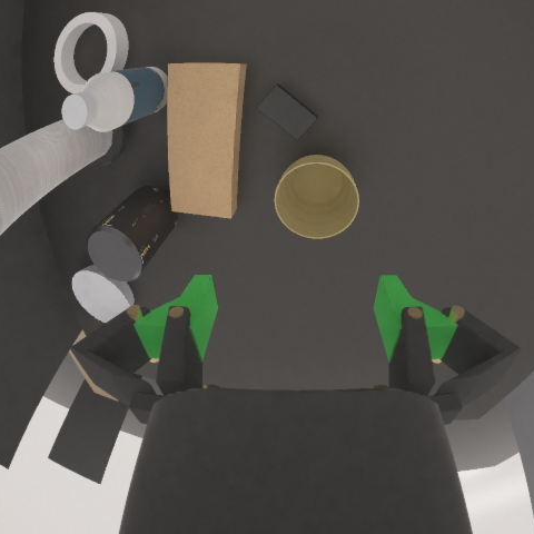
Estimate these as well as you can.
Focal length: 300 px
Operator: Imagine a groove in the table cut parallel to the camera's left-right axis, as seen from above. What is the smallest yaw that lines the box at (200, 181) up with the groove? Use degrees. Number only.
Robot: 86
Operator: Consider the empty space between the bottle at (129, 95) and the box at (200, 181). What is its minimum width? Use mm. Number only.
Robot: 9
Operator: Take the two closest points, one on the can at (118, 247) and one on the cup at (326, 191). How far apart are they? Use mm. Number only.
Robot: 140
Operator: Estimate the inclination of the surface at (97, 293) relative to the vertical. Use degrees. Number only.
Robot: 89
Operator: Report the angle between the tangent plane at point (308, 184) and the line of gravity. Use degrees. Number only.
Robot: 90
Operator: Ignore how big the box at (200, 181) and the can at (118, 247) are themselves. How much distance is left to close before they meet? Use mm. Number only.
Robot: 6
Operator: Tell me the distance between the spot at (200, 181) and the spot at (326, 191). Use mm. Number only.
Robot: 142
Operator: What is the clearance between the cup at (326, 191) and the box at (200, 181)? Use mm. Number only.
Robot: 53
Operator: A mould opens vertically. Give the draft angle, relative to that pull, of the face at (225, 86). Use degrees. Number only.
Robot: 90
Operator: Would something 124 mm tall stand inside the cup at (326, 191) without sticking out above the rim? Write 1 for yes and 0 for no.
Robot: 0
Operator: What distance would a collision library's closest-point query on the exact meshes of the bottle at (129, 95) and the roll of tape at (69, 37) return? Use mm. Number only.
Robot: 18
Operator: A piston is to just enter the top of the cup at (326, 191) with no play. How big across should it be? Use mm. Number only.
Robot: 78
